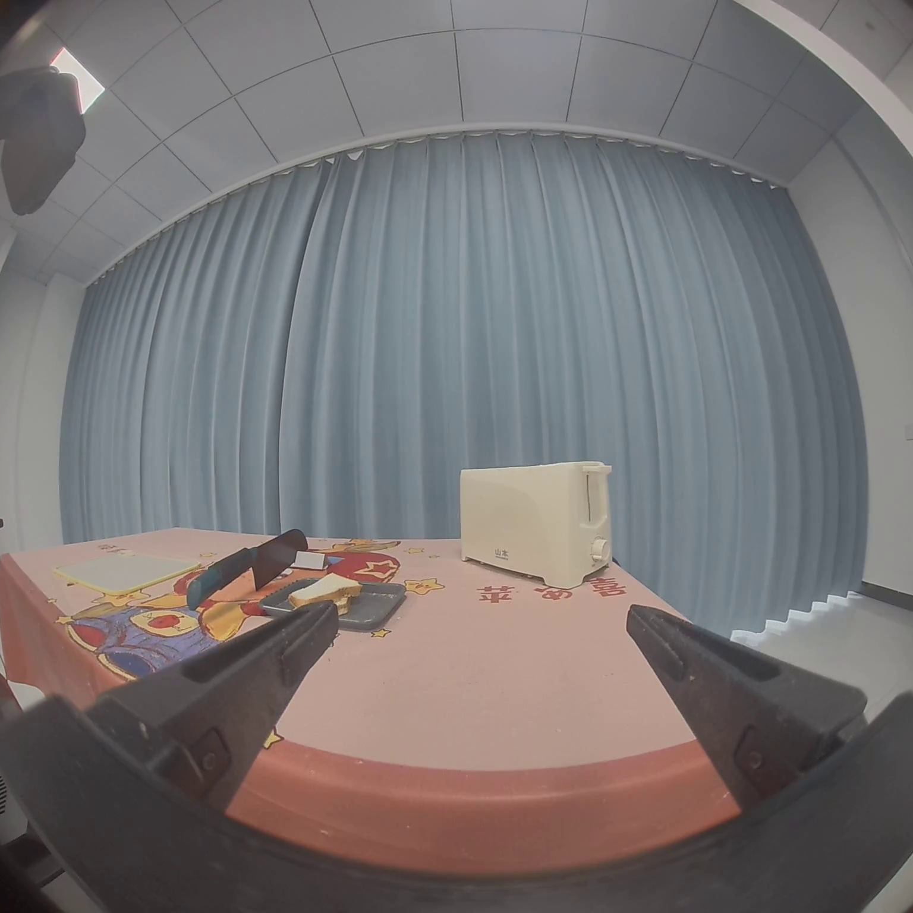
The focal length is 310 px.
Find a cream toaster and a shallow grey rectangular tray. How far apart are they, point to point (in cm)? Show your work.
Cream toaster: at (538, 521), depth ≈ 39.5 cm
Shallow grey rectangular tray: at (372, 600), depth ≈ 34.3 cm
Gap across the image ≈ 22.4 cm
Depth gap = 39.5 - 34.3 = 5.2 cm
Distance = √(gap across the image² + depth gap²) = √(22.4² + 5.2²) = 23.0 cm
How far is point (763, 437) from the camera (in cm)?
112.9
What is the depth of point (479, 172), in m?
1.289
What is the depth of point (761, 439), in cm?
113.1
